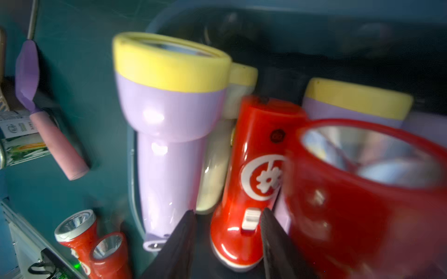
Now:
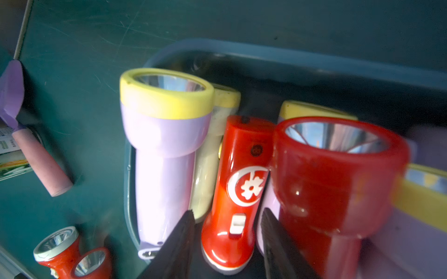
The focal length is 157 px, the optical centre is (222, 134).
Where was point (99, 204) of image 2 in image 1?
[115, 189]
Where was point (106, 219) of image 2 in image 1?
[122, 204]
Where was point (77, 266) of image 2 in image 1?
[95, 249]
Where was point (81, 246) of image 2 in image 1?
[99, 229]
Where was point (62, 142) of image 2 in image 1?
[77, 126]
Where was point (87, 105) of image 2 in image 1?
[101, 87]
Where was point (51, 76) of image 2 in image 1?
[64, 56]
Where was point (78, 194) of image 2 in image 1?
[94, 179]
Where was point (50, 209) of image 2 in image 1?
[69, 191]
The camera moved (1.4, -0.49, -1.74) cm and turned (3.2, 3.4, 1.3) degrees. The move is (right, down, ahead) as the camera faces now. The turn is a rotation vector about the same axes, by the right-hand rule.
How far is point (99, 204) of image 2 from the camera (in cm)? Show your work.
Match in image 1: (115, 189)
Lens distortion: small, but non-square pixels can throw off triangulation
Estimated depth ≈ 23.7 cm
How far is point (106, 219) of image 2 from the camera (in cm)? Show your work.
Match in image 1: (122, 204)
Lens distortion: small, but non-square pixels can throw off triangulation
Estimated depth ≈ 23.9 cm
